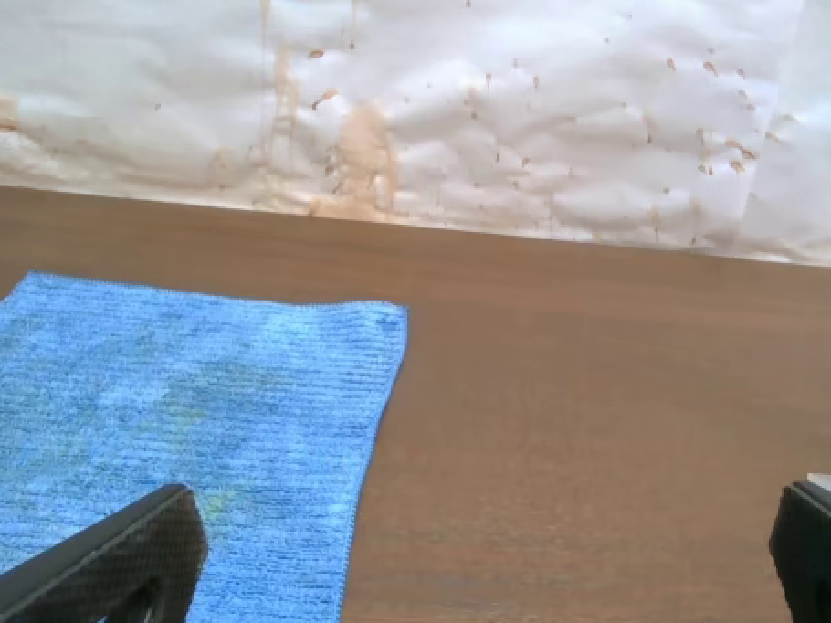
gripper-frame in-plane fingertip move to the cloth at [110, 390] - 23 cm to the left, 13 cm down
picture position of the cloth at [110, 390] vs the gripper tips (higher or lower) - higher
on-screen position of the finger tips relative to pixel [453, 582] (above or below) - above
